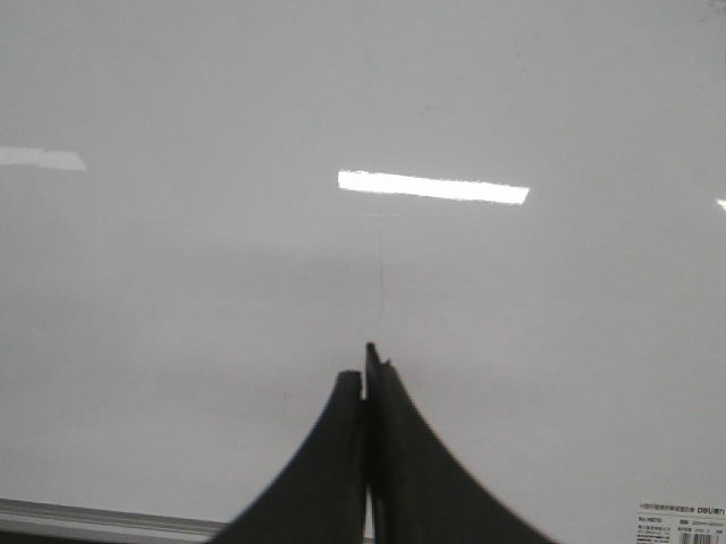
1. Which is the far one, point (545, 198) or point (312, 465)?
Probably point (545, 198).
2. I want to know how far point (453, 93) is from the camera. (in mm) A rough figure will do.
Point (453, 93) sits about 305mm away.
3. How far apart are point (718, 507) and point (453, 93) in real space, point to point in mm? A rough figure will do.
They're about 273mm apart.
